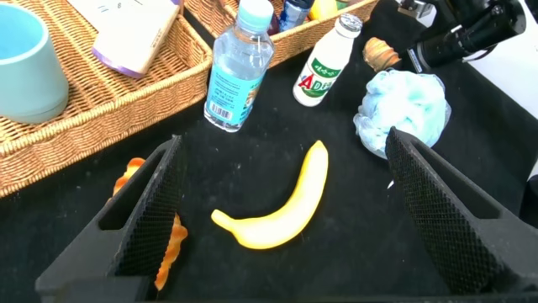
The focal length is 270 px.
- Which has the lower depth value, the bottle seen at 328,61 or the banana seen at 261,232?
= banana
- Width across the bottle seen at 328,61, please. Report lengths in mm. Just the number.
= 49
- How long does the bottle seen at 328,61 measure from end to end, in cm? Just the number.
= 14.2
